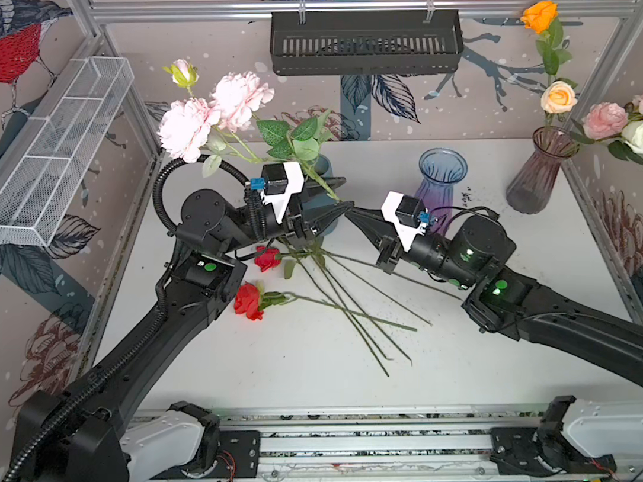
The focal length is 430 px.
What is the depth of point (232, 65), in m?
1.100
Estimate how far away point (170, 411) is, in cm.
64.3
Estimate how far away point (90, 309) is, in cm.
97.5
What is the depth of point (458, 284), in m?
0.606
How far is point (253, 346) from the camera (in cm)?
87.6
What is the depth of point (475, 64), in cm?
111.5
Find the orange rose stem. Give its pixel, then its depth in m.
(540, 16), 0.905 m
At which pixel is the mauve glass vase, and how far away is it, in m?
(528, 191), 1.062 m
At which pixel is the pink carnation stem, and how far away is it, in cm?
(606, 120), 82.9 cm
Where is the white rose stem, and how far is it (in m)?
(640, 137), 0.668 m
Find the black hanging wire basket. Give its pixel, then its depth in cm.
(327, 46), 109.6 cm
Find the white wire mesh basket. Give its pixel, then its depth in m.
(88, 95), 0.919 m
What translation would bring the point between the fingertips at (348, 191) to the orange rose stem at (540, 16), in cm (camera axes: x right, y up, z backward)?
41.0, 36.2, -27.9
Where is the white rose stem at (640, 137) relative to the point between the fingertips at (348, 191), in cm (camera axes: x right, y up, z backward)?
45.4, 8.3, -4.2
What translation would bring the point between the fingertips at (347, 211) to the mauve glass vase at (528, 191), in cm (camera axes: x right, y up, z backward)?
45.6, 2.0, -40.8
